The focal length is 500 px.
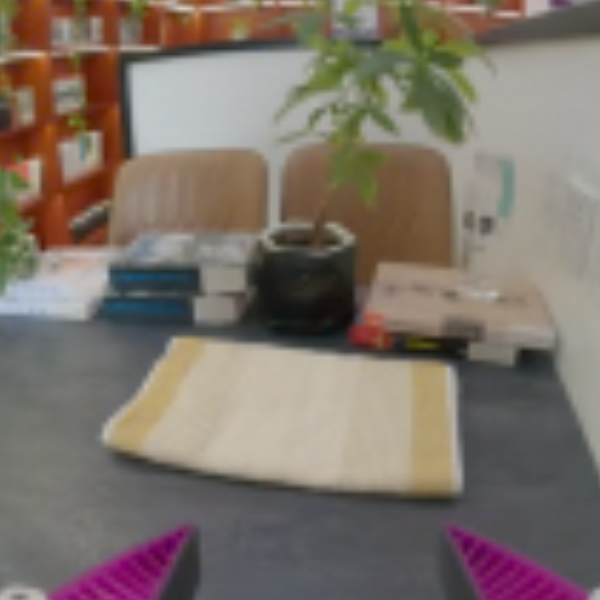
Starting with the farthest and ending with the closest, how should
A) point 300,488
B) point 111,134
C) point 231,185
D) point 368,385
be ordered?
point 111,134, point 231,185, point 368,385, point 300,488

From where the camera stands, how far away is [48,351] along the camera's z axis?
2.064 feet

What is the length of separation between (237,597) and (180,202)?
101.7 centimetres

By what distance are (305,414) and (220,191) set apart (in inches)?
31.53

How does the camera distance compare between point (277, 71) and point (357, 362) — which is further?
point (277, 71)

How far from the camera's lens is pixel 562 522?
356mm

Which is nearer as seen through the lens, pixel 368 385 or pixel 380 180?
pixel 368 385

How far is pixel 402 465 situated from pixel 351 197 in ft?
2.834

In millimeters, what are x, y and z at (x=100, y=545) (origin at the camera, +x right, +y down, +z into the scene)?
(-168, 200, 354)

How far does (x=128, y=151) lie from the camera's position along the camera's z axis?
5.787 feet

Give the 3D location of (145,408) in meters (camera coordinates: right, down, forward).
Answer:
(-0.159, 0.109, 0.489)

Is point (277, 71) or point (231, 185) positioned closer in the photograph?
point (231, 185)

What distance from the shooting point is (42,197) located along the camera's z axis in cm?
274.2

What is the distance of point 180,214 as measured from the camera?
1.197 meters

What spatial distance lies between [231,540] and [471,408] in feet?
0.948

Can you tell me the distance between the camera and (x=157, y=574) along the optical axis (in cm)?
11.0

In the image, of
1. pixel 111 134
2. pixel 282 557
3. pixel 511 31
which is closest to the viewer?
pixel 282 557

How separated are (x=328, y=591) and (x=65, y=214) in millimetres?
3128

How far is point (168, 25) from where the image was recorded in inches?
159.38

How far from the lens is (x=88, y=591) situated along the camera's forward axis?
0.097 meters

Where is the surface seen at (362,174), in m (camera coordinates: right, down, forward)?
(0.068, -0.138, 0.534)

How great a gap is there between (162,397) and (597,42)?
0.616 metres

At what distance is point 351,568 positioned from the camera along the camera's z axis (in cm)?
33.9
